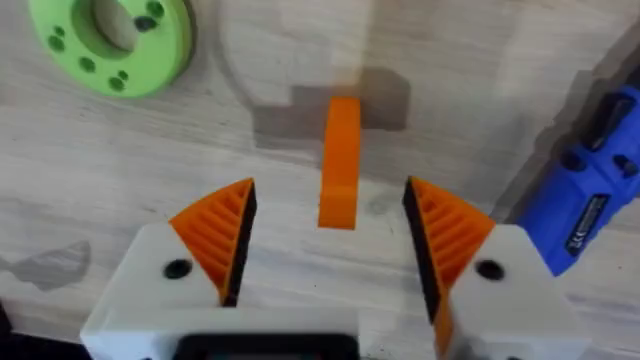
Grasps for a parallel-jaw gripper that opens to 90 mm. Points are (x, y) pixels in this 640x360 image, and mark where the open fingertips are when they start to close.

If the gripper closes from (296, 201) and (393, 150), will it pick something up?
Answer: Yes

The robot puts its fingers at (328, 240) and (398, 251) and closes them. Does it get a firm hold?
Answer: No

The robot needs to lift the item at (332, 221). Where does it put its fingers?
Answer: [[303, 165], [377, 168]]

